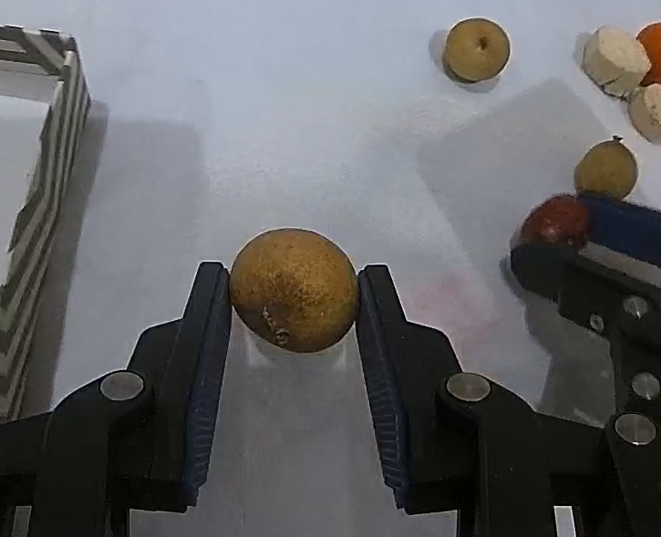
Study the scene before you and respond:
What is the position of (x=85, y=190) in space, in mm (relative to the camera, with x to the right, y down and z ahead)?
(-75, -22, 159)

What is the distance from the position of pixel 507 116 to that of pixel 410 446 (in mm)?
161

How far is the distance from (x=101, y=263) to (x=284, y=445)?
0.074 meters

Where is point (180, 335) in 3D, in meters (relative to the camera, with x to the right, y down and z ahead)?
(-0.026, 0.012, 0.097)

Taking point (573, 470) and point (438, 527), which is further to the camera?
point (438, 527)

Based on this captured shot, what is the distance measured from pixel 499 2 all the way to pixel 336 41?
0.085m

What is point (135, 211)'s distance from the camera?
162 millimetres

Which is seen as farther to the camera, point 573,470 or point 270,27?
point 270,27

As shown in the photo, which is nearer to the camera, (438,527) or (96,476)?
(96,476)

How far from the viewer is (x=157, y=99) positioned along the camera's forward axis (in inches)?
6.78

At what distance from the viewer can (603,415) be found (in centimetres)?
18.4

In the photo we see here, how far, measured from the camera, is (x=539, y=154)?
20.4 centimetres

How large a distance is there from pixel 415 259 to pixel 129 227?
0.090 m

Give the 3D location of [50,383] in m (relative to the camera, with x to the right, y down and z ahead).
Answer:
(-0.078, 0.036, 0.144)

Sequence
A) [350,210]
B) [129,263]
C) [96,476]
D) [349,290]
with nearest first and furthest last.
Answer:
[96,476] → [349,290] → [129,263] → [350,210]

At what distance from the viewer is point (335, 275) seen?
11.5cm

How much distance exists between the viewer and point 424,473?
2.95 inches

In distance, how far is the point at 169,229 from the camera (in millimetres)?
164

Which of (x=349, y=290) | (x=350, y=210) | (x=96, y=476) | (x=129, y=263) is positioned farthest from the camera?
(x=350, y=210)

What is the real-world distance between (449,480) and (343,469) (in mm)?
91

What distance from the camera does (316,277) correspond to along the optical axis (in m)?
0.112

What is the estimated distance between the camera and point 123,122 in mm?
168

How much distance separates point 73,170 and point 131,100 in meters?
0.031
